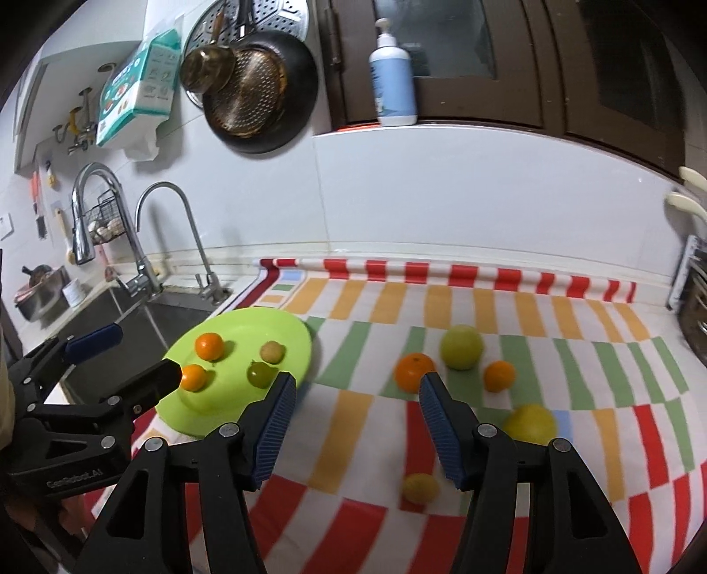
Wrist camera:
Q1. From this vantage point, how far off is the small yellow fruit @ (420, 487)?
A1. roughly 16 centimeters

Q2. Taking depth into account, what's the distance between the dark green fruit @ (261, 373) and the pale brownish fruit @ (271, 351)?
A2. roughly 3 centimeters

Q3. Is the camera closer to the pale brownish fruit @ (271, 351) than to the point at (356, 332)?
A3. yes

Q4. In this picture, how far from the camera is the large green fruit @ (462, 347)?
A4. roughly 26 centimeters

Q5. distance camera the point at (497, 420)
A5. roughly 22 centimeters

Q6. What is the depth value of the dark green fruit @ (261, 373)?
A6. roughly 27 centimeters

